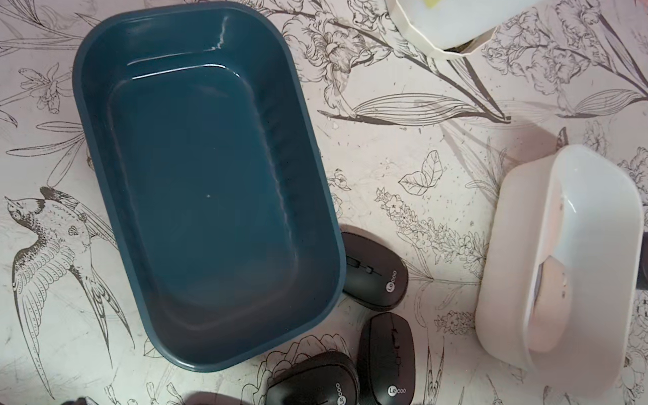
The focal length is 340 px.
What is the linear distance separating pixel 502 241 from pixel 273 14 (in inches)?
13.43

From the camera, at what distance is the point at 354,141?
1.258 feet

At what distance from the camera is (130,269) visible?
0.662 feet

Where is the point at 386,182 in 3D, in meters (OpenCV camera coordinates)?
(0.064, -0.020, 0.398)

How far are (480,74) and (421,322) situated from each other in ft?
0.978

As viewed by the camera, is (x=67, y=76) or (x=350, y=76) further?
(x=350, y=76)

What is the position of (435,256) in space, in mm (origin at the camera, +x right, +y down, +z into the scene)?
(122, 60, 420)

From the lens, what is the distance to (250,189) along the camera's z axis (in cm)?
31.6

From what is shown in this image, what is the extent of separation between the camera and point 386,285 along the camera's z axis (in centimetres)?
34.4

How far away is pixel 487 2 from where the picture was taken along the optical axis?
0.369 m

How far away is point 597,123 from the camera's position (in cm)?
59.1

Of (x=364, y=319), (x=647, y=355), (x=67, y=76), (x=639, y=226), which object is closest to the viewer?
(x=67, y=76)

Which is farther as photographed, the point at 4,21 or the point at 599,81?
the point at 599,81

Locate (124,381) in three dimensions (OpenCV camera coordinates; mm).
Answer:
(-165, 140, 245)

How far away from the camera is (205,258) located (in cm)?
28.7

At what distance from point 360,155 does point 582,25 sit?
427mm

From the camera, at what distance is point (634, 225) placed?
47.7 centimetres

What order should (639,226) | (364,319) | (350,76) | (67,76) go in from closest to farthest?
(67,76)
(364,319)
(350,76)
(639,226)

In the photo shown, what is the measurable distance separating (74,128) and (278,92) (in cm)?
17.9

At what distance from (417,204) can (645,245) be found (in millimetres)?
295

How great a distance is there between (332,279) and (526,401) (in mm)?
340

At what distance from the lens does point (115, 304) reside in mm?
248
